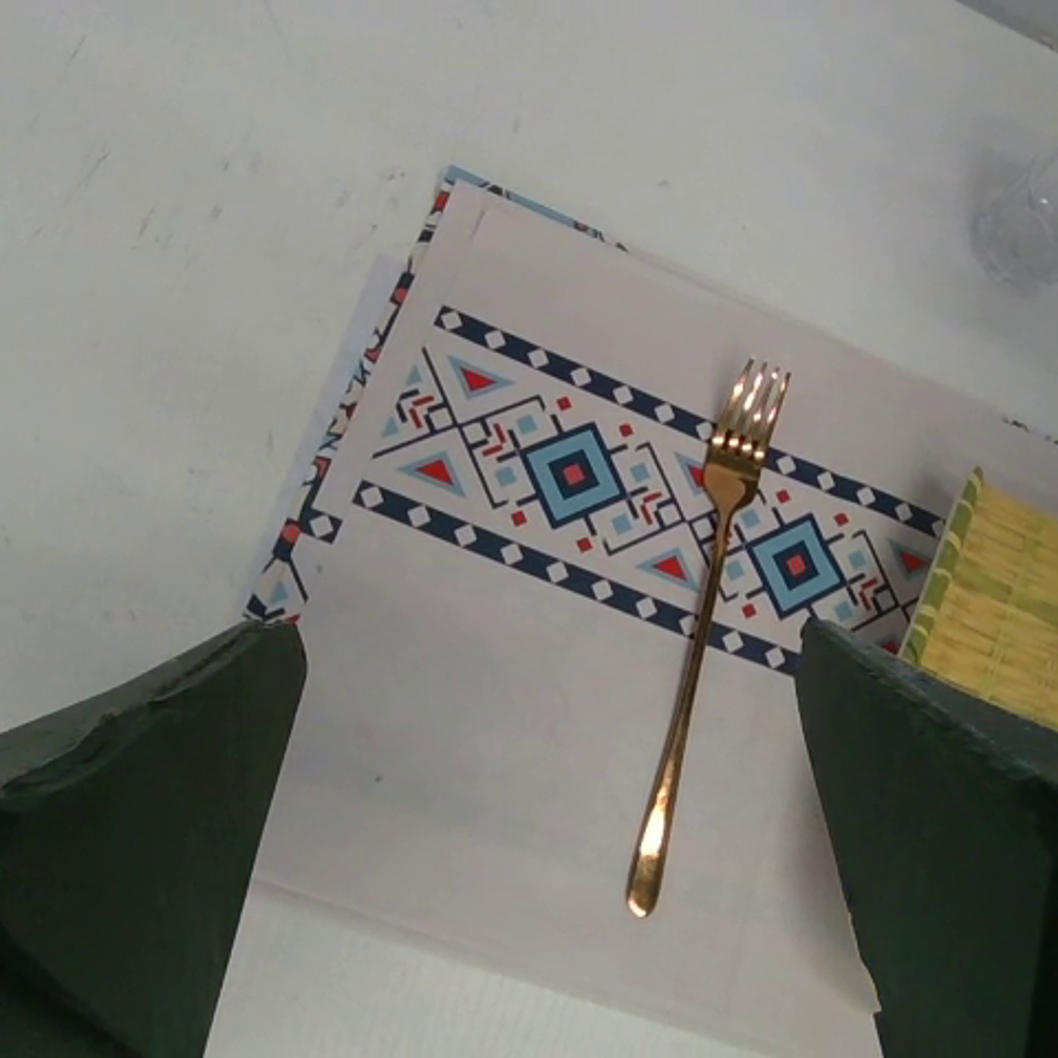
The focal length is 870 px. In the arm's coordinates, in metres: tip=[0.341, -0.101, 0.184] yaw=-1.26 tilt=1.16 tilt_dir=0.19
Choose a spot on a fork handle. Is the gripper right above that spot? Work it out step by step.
Fork handle: at (651, 858)
Where the gripper would land: (423, 706)
Error right in the image ~ 0.083 m
Error up in the image ~ -0.052 m
Image right, in the arm's axes = (cos(yaw), sin(yaw)) = (cos(-1.26), sin(-1.26)) = (0.306, -0.952)
Image up, in the arm's axes = (-sin(yaw), cos(yaw)) = (0.952, 0.306)
Move = error right * image right + error up * image up = 0.083 * (0.306, -0.952) + (-0.052) * (0.952, 0.306) = (-0.024, -0.095) m
Target = tip + move = (0.341, -0.101) + (-0.024, -0.095) = (0.317, -0.196) m
Distance to move = sqrt((-0.024)**2 + (-0.095)**2) = 0.098 m
Lined up (within 0.02 m)? 0.098 >= 0.02, so no
